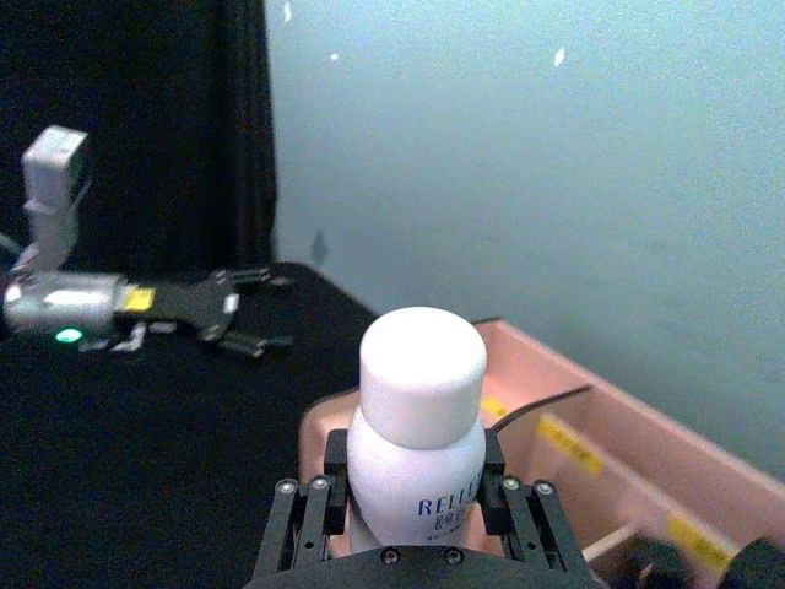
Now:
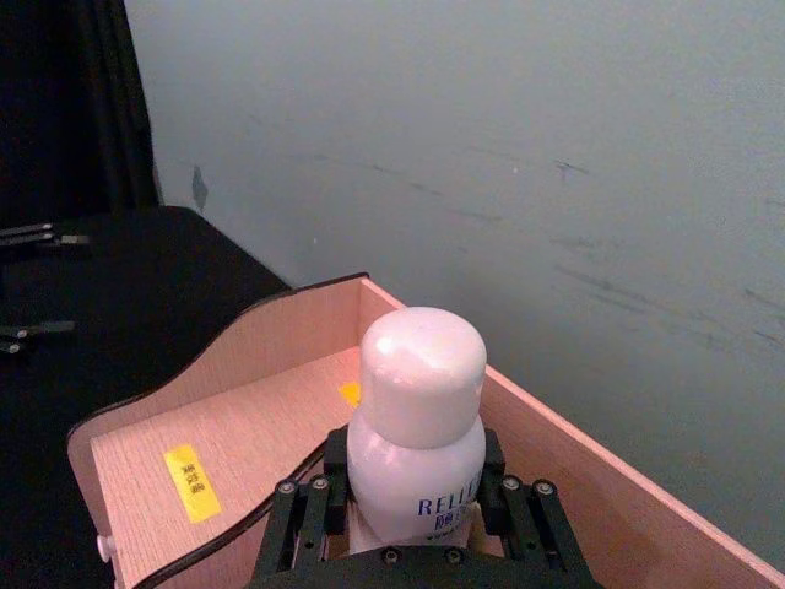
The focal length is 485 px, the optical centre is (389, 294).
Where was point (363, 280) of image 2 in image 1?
[498, 323]
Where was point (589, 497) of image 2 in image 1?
[686, 474]
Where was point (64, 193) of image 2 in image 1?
[205, 248]
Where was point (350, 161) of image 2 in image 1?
[473, 234]
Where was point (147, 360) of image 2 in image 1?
[302, 381]
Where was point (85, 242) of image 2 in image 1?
[289, 283]
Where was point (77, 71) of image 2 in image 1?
[230, 153]
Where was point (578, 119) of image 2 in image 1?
[669, 214]
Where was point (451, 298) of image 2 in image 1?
[558, 343]
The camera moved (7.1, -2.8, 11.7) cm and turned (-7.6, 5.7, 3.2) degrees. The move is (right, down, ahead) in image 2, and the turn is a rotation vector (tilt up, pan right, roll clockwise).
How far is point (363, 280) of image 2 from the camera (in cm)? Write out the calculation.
Match in image 1: (498, 323)
Lens distortion: small
Corrected for the turn = (498, 323) rotated by (7.6, -5.7, -3.2) degrees = (448, 254)
Disparity in x = 448 - 363 = 85 px
Pixels from centre = 448 - 389 = 59 px
Depth = (focal length * move right - pixels from centre * move ahead) / disparity = (485 * 7.1 - 59 * 11.7) / 85 = (3443.5 - 690.3) / 85 = 2753.2 / 85 = 32.4 cm
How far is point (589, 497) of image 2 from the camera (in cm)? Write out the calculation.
Match in image 1: (686, 474)
Lens distortion: small
Corrected for the turn = (686, 474) rotated by (7.6, -5.7, -3.2) degrees = (621, 383)
Disparity in y = 383 - 497 = -114 px
Pixels from centre = 383 - 294 = 89 px
Depth = (focal length * move down - pixels from centre * move ahead) / disparity = (485 * (-2.8) - 89 * 11.7) / (-114) = (-1358 - 1041.3) / (-114) = -2399.3 / (-114) = 21.0 cm
